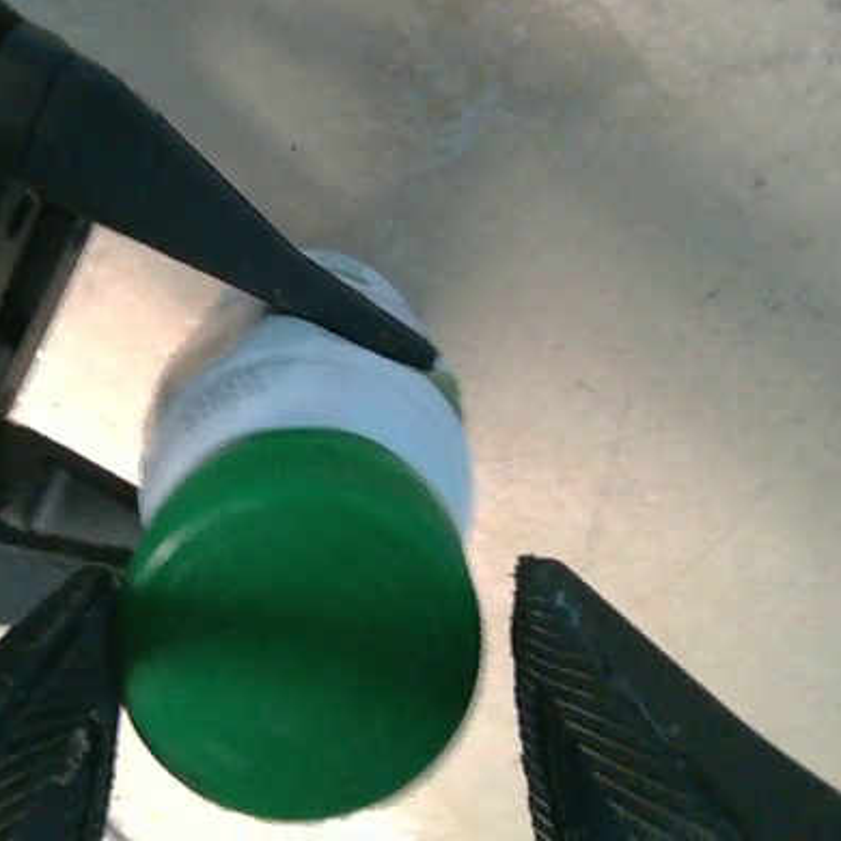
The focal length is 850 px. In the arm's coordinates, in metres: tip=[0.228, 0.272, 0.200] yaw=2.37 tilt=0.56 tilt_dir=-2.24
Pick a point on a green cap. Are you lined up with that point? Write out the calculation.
Green cap: pixel (302, 648)
Going straight down, the gripper lands at: (319, 606)
Gap right in the image ≈ -0.001 m
Gap up in the image ≈ -0.001 m
Image right, in the arm's axes = (cos(yaw), sin(yaw)) = (cos(2.37), sin(2.37)) = (-0.717, 0.697)
Image up, in the arm's axes = (-sin(yaw), cos(yaw)) = (-0.697, -0.717)
Move = gap right × image right + gap up × image up = -0.001 × (-0.717, 0.697) + (-0.001) × (-0.697, -0.717) = (0.001, 0.000) m
Target = tip + move = (0.228, 0.272) + (0.001, 0.000) = (0.229, 0.272) m
Length of the move = √(0.001² + 0.000²) = 0.001 m
Lined up (within 0.02 m)? 0.001 < 0.02, so yes
